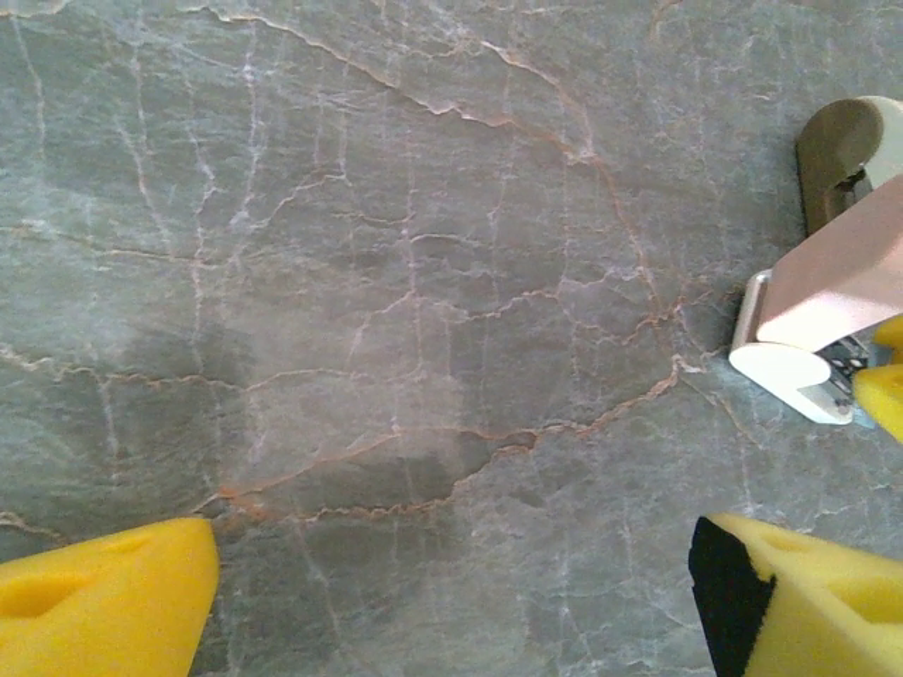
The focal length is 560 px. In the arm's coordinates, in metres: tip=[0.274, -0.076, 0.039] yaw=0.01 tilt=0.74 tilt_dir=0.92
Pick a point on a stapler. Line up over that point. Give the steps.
Stapler: at (826, 312)
Spot straight below the gripper: (385, 514)
Offset right in the picture ≈ 0.096 m
Offset up in the picture ≈ 0.043 m
Picture right, in the arm's axes = (cos(yaw), sin(yaw)) = (cos(0.01), sin(0.01)) = (1.000, 0.010)
Picture up, in the arm's axes = (-sin(yaw), cos(yaw)) = (-0.010, 1.000)
Move = offset right × picture right + offset up × picture up = 0.096 × (1.000, 0.010) + 0.043 × (-0.010, 1.000) = (0.096, 0.044) m
Target = tip + move = (0.274, -0.076) + (0.096, 0.044) = (0.370, -0.032) m
Length of the move = √(0.096² + 0.044²) = 0.106 m
Lined up already (within 0.02 m)? 0.106 ≥ 0.02, so no
